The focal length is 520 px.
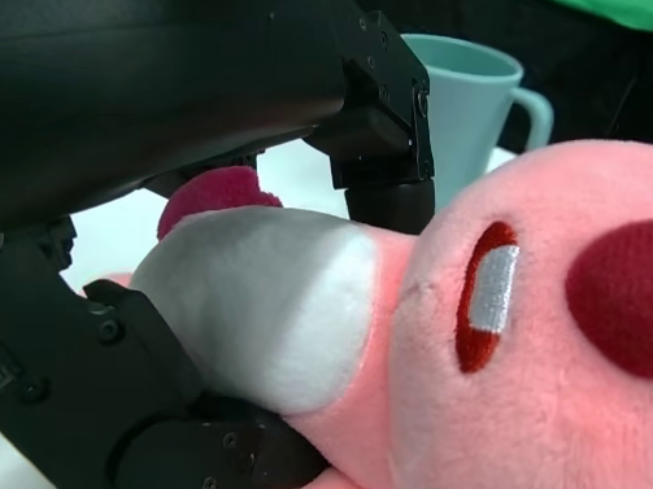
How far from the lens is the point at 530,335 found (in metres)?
0.074

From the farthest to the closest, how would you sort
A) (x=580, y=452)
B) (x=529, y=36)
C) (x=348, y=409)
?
1. (x=529, y=36)
2. (x=348, y=409)
3. (x=580, y=452)

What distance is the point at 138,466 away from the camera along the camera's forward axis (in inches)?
3.35

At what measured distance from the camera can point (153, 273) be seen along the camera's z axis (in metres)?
0.119

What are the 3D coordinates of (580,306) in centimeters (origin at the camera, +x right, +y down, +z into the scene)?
(3.6, 0.9, 7.1)

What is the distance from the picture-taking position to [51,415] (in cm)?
7.9

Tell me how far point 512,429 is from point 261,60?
6.6 cm

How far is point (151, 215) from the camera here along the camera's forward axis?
29.6 cm

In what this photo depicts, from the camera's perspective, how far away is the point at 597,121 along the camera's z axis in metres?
0.612

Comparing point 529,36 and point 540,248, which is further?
point 529,36

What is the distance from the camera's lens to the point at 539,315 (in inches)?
2.93

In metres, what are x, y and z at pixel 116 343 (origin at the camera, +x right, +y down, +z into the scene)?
(-0.034, 0.016, 0.086)

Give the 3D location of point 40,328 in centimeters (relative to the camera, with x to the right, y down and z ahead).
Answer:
(-4.2, 1.3, 7.8)

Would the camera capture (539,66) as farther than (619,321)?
Yes

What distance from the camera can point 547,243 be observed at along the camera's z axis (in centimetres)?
7.7

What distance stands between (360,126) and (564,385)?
76 millimetres

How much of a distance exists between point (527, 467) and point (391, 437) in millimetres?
27

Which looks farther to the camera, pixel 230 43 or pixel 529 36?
pixel 529 36

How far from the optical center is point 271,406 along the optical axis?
0.321ft

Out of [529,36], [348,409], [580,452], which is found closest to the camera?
[580,452]

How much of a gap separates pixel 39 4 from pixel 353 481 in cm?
9.0

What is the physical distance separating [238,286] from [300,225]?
0.018 meters

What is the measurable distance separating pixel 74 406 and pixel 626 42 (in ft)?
2.210
